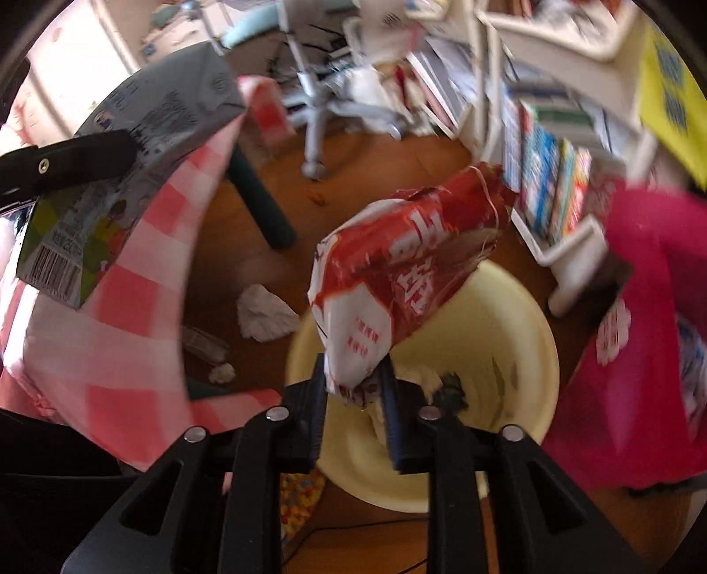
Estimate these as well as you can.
### please estimate depth for pixel column 217, row 446
Tell me briefly.
Pixel column 217, row 446 is at a depth of 65 millimetres.

### Looking at this photo, what's the depth of pixel column 378, row 121? Answer in a sentence.
Judging by eye, pixel column 378, row 121 is 777 millimetres from the camera.

### When you look at this photo, can you tell me which of the two, pixel column 119, row 307 or pixel column 174, row 278, is positioned farther away from the camera that took it? Answer in a sentence.
Of pixel column 119, row 307 and pixel column 174, row 278, the camera is farther from pixel column 174, row 278.

### depth of pixel column 267, row 71
Tell me briefly.
The camera depth at pixel column 267, row 71 is 1107 millimetres.

### i need the depth for pixel column 227, row 135
Tell me briefly.
The depth of pixel column 227, row 135 is 309 millimetres.

